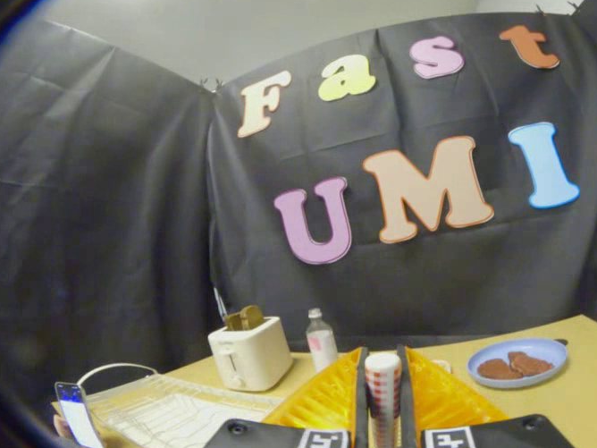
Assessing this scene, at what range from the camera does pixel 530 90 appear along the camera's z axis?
657 mm

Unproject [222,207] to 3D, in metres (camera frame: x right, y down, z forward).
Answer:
(-0.320, -0.077, 1.201)

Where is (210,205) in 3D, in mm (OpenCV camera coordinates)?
(-391, -93, 1246)

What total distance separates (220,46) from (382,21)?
3.149 feet

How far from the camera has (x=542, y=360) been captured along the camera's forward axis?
0.339 metres

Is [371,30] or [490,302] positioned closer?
[490,302]

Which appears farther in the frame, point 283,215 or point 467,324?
point 283,215

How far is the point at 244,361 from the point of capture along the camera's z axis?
56.3 centimetres

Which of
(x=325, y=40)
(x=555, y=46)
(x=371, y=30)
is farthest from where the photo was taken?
(x=325, y=40)

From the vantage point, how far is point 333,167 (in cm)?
100.3

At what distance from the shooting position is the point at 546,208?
0.606m

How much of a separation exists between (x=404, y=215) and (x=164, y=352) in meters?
0.975

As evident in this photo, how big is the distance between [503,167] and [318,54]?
99.5cm

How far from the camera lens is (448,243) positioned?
0.779m

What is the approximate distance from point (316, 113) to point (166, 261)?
84.8cm

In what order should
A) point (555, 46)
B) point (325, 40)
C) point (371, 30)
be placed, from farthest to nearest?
point (325, 40)
point (371, 30)
point (555, 46)

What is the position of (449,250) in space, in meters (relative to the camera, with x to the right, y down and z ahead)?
(0.438, 0.091, 0.776)

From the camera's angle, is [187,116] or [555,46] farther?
[187,116]

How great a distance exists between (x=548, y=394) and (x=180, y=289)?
1.123 meters

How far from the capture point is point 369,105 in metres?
0.969

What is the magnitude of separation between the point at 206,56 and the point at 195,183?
0.999 meters

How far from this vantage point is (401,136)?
0.889 meters

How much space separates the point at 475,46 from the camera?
78.1 centimetres
